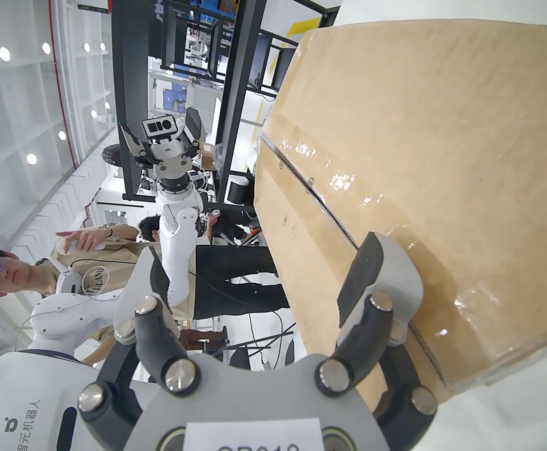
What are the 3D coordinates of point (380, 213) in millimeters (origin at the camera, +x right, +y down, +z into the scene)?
(60, -5, 109)

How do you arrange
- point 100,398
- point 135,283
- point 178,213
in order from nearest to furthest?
point 100,398 → point 135,283 → point 178,213

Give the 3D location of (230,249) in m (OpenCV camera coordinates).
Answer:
(-0.166, 0.118, 0.914)

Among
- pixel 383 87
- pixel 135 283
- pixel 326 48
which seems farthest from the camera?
pixel 326 48

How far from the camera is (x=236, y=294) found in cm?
84.9

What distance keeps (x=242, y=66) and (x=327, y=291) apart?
25.03 inches

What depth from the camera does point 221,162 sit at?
77.3 cm

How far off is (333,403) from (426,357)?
0.225 feet

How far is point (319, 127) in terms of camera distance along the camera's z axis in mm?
164

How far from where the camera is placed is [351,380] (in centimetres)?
5.8

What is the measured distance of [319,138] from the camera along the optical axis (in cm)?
16.3

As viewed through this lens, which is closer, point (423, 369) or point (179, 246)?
point (423, 369)

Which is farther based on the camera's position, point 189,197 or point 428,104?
point 189,197

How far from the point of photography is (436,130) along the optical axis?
4.02 inches

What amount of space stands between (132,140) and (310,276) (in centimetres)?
34.4

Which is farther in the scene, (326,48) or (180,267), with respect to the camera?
(180,267)

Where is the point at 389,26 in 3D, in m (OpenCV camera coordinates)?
(0.081, -0.130, 0.124)

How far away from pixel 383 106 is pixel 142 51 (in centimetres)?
85.3

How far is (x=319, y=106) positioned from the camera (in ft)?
0.541

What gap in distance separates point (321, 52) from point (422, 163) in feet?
0.532

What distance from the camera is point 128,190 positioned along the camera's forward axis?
70.5 centimetres

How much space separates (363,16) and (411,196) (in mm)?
452

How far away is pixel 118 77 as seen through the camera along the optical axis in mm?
505
